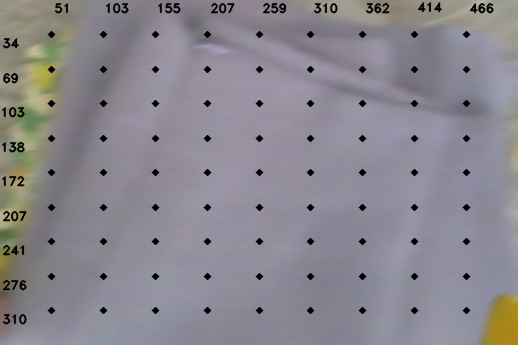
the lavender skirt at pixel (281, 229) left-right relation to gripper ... Right
